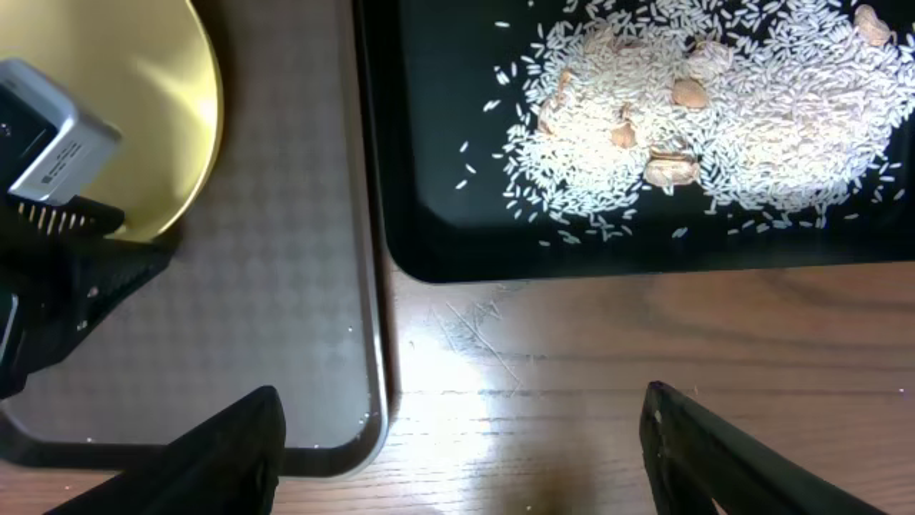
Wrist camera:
Relative to the gripper's current aim, how far over and up or down is the pale-yellow plate near (122, 49)? Measure in m. Reply in plain English.
To line the gripper up with the pale-yellow plate near (122, 49), it should move 0.193 meters left and 0.069 meters up.
How far to go forward till I'm level with the pale-yellow plate near (122, 49)? Measure in m. Reply in plain English.
Along the tool axis, the pale-yellow plate near (122, 49) sits beyond the tool tip by 0.218 meters.
